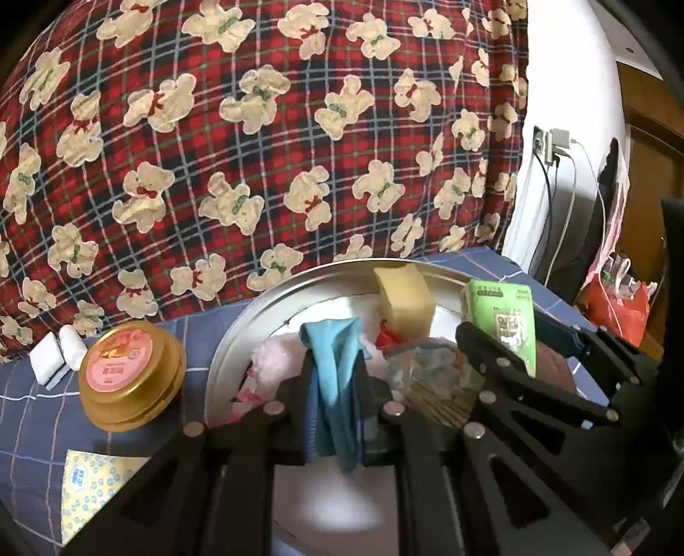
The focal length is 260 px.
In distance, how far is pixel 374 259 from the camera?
27.2cm

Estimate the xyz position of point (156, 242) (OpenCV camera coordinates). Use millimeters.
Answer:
(-194, -54, 234)

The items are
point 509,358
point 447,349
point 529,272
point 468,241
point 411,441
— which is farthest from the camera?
point 529,272

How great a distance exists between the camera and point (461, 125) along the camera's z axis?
321 mm

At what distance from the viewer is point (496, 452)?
2.10 inches

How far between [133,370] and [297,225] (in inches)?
9.50

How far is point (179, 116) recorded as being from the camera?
0.571 feet

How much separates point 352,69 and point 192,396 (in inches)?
15.17

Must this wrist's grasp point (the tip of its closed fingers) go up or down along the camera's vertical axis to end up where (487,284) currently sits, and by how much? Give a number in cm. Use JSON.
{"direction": "up", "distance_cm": 4.0}

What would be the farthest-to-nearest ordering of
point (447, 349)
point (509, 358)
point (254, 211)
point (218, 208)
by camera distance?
point (254, 211), point (218, 208), point (447, 349), point (509, 358)

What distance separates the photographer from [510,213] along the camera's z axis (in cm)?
42.6

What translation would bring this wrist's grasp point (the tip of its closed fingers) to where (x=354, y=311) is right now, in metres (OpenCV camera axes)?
(0.022, -0.014, 0.152)

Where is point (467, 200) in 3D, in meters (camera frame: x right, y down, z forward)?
(0.239, -0.165, 0.405)

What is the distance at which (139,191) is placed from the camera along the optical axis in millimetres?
194

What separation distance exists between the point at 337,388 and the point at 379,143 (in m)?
0.30

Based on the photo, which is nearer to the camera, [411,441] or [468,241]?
[411,441]

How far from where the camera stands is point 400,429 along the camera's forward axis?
69mm

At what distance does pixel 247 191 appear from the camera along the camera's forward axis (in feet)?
0.86

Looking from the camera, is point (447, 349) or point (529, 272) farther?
point (529, 272)

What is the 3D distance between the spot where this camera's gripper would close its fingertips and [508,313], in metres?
0.11

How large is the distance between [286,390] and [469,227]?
0.48 metres

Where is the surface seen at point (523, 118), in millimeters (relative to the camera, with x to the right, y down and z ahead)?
(361, -331, 316)

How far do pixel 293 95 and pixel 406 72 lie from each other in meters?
0.16

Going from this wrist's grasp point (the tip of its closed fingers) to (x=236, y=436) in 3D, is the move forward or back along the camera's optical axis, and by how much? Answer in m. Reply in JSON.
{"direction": "back", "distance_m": 0.060}

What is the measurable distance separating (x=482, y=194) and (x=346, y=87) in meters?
0.33

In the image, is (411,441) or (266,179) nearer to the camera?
(411,441)

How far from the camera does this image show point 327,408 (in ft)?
0.32
